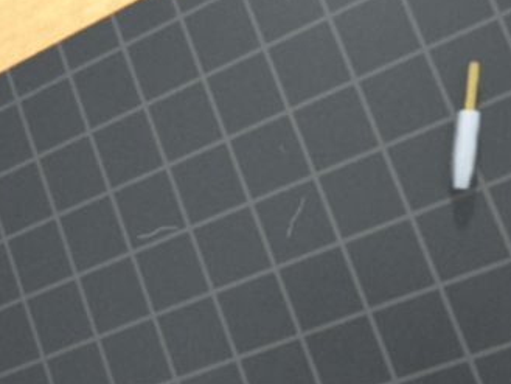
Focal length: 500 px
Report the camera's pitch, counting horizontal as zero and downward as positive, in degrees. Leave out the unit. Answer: 74
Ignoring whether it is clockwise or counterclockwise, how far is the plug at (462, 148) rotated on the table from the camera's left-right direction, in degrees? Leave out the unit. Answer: 83
